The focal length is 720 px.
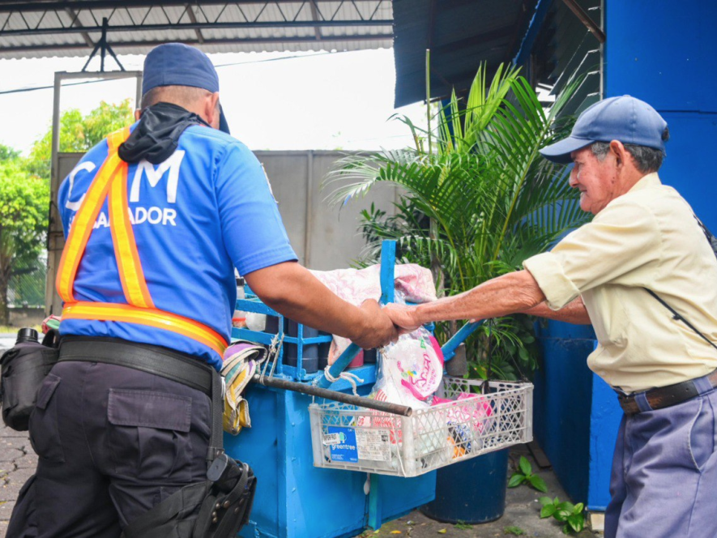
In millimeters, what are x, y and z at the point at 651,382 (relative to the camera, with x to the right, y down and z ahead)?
(790, 304, 1922)

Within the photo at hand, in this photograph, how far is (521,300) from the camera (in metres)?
1.99

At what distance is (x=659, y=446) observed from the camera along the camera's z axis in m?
1.87

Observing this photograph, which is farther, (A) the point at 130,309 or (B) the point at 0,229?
(B) the point at 0,229

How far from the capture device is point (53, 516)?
1.74 meters

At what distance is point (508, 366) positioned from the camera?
4322mm

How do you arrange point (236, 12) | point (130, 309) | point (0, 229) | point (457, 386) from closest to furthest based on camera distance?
point (130, 309) → point (457, 386) → point (236, 12) → point (0, 229)

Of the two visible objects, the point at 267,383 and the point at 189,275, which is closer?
the point at 189,275

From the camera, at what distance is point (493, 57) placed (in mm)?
8200

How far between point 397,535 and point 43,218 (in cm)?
2460

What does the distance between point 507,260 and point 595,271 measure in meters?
2.17

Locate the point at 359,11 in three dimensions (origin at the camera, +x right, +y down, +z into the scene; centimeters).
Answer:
(1, -435, 1212)

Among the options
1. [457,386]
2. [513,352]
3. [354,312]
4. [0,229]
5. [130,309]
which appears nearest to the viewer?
[130,309]

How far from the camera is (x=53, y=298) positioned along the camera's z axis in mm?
10126

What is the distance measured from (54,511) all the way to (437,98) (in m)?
7.76

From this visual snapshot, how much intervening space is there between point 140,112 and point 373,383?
1326mm

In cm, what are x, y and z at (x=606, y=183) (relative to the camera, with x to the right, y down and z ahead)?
(73, -25, 211)

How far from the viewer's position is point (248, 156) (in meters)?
1.86

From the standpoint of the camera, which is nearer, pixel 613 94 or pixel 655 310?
pixel 655 310

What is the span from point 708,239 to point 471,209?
2.05 meters

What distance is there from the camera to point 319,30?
13045mm

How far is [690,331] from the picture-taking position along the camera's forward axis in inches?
74.2

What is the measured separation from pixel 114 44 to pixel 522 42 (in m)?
9.74
